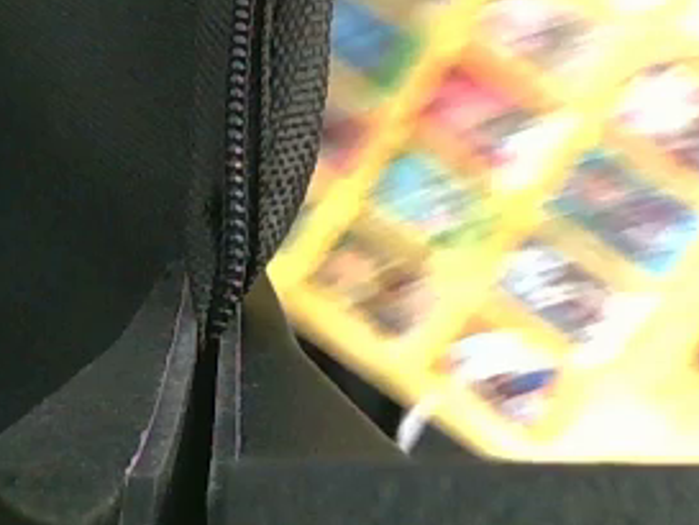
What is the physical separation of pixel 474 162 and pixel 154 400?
154 millimetres

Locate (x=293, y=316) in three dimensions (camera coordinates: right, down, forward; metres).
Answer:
(-0.014, 0.013, 0.250)

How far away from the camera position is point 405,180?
9.42 inches

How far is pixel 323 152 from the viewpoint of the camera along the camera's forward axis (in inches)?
9.51

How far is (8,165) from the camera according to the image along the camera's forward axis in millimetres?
206

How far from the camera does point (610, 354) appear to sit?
0.777ft

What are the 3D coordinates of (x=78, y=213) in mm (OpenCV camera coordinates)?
(-54, -10, 195)

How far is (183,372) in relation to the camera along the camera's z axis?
0.331 feet

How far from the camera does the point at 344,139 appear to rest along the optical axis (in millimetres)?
240

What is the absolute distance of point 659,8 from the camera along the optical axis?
0.219 metres

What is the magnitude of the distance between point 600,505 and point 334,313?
0.703 ft

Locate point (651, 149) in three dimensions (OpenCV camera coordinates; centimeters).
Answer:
(6.6, -2.5, 22.5)

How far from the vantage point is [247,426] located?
8.7cm

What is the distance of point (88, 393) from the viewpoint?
0.095m
